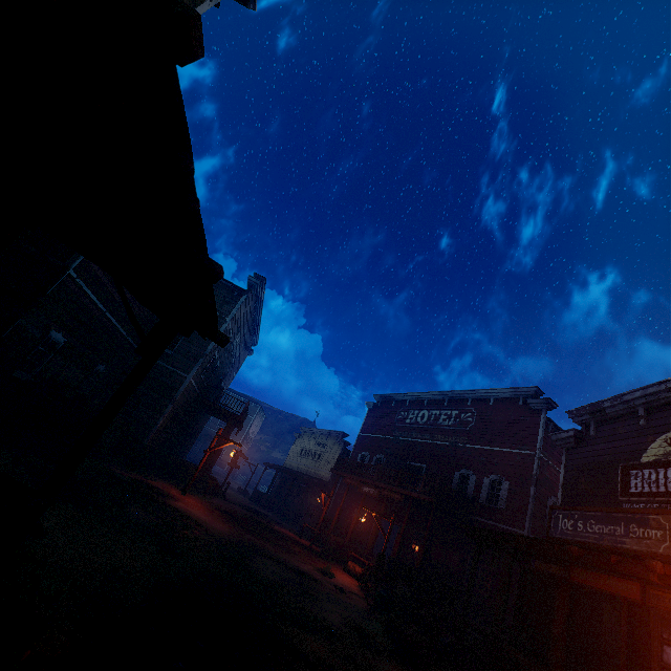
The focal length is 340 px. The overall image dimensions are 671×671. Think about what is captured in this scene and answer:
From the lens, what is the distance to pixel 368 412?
31.8m

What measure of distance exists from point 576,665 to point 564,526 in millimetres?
4037

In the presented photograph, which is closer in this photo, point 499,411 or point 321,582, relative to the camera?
point 321,582

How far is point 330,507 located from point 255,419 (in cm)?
2749

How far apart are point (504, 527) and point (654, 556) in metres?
12.3

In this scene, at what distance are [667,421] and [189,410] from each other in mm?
22565

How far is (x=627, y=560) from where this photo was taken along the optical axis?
6.90 metres

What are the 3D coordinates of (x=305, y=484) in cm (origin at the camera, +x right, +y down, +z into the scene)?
(-291, 1453, 3262)

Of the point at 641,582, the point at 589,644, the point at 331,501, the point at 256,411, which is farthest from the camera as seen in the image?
the point at 256,411

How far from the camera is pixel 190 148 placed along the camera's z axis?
2227 millimetres

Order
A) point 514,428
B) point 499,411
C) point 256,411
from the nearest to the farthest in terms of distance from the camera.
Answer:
point 514,428
point 499,411
point 256,411

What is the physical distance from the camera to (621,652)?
794 cm

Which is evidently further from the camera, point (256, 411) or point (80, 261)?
point (256, 411)

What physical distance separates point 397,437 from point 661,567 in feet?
69.7

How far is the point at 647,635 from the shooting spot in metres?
7.68

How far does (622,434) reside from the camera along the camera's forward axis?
10625 millimetres

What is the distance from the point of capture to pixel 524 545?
9.63 meters

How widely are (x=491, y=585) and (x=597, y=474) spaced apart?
904cm

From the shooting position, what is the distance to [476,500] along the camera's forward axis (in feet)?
62.0

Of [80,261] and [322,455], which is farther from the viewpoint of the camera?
[322,455]

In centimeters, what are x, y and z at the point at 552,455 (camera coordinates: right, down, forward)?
(1189, 659, 1842)

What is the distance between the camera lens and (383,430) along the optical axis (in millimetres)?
28625

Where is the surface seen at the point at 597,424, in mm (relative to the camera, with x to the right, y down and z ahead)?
(9204, 3117, 11805)
